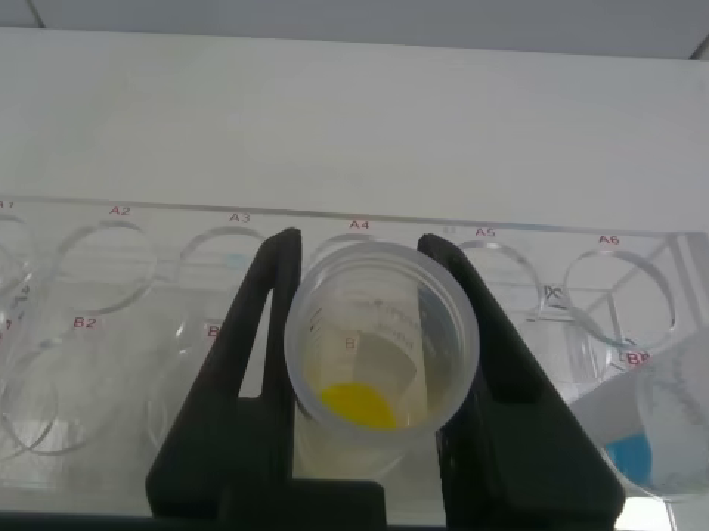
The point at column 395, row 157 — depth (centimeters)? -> 25.2 cm
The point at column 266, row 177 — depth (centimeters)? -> 24.0 cm
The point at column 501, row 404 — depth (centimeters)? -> 7.7 cm
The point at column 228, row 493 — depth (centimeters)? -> 6.1 cm
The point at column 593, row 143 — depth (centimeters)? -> 26.6 cm
